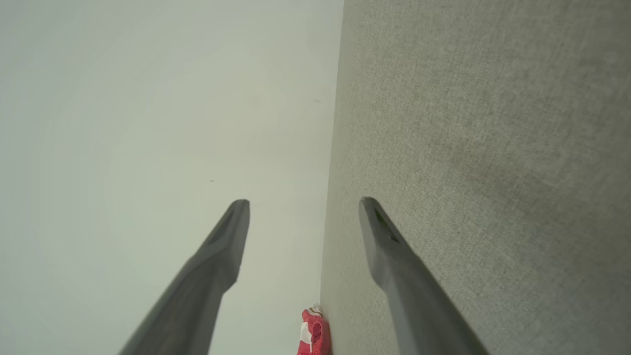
Q: How far does the camera sit from the spot at pixel (396, 31) in inches? Round it.
A: 8 in
Q: Give the range difference of the spot at pixel (301, 126) relative to the spot at pixel (600, 18). Answer in inches. Round it.
A: 22 in
Q: What's the z-distance of the spot at pixel (36, 198) from the camera in inches? Round it.
A: 25 in
Q: Estimate how far from the lens the spot at pixel (448, 28) is. Answer in inches. Round it.
A: 6 in
Q: which is nearer, the spot at pixel (25, 88) or the spot at pixel (484, 216)
A: The spot at pixel (484, 216)
Q: How far is the spot at pixel (25, 88) from the spot at pixel (484, 216) in inches? Round it.
A: 31 in
